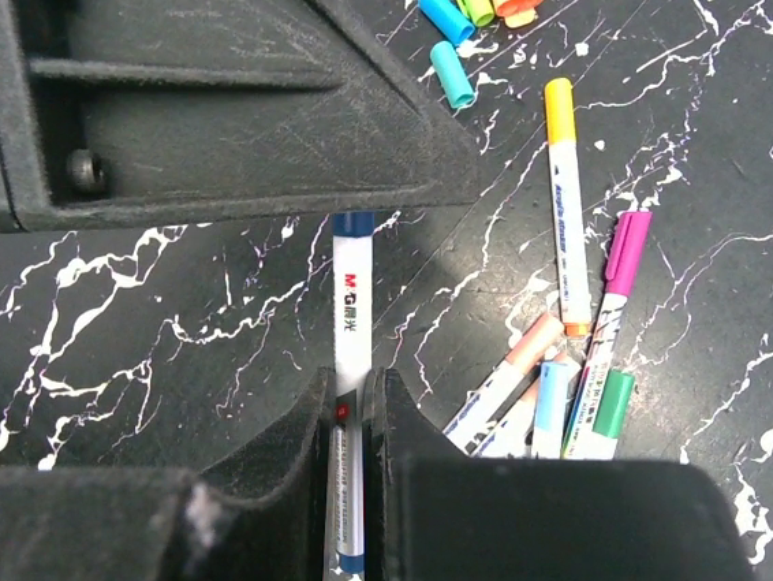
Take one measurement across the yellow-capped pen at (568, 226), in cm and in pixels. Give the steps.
Real size ≈ 12.1 cm
Edge pixels: (558, 80), (577, 334)
Size in pixels = √((577 - 558)² + (334 - 80)²) = 255 px
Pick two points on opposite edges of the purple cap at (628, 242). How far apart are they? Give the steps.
Real size ≈ 3.8 cm
Edge pixels: (615, 292), (637, 212)
Size in pixels = √((637 - 615)² + (292 - 212)²) = 83 px
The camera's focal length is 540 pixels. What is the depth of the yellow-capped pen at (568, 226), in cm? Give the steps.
Depth = focal length × real size / size in pixels = 540 × 12.1 / 255 = 25.6 cm
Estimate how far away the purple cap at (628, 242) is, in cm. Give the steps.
Depth = focal length × real size / size in pixels = 540 × 3.8 / 83 = 24.7 cm
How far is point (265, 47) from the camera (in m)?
0.10
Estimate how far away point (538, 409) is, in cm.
24.5
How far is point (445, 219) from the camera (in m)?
0.27
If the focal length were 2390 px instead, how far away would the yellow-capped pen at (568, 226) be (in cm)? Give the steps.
Depth = focal length × real size / size in pixels = 2390 × 12.1 / 255 = 113.4 cm
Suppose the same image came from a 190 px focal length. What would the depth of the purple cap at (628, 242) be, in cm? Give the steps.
Depth = focal length × real size / size in pixels = 190 × 3.8 / 83 = 8.7 cm
